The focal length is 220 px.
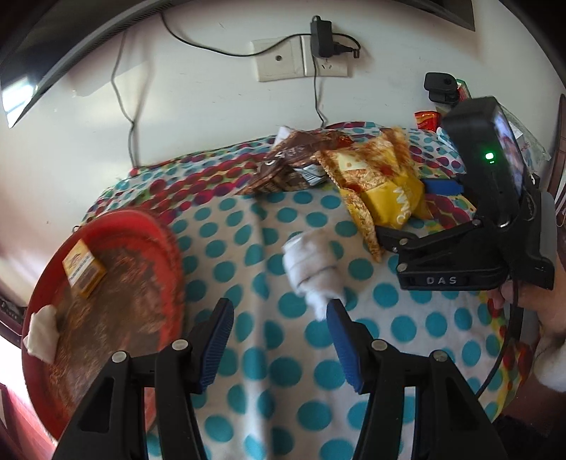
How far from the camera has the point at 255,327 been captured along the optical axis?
150 mm

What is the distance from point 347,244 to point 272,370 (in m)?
0.135

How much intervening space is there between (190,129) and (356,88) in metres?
0.335

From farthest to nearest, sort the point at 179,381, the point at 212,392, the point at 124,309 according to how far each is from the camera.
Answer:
the point at 124,309 → the point at 212,392 → the point at 179,381

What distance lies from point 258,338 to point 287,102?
38.8 centimetres

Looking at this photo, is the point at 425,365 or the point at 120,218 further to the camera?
the point at 120,218

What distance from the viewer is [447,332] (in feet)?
0.439

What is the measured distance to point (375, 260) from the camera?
0.628 feet

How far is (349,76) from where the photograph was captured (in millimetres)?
309

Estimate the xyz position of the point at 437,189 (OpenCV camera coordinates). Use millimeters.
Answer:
(168, -58, 181)

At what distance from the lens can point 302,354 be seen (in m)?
0.148

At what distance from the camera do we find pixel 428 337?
13.7cm

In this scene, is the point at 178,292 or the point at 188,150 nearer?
the point at 178,292

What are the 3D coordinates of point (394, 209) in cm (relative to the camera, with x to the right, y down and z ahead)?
(10.4, -3.1, 17.6)

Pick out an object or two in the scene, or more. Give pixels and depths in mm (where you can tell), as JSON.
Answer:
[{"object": "white wad", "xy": [41, 334]}, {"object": "dotted cloth", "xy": [248, 354], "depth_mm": 138}, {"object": "black clip", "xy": [440, 87]}, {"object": "red tray", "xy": [142, 226], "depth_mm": 239}, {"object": "white rolled sock", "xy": [315, 265], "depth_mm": 151}, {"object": "small yellow box", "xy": [83, 272]}]

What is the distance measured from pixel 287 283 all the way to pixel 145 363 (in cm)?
13.8

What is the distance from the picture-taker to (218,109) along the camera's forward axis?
33.3 cm

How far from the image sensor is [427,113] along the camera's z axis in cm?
35.6
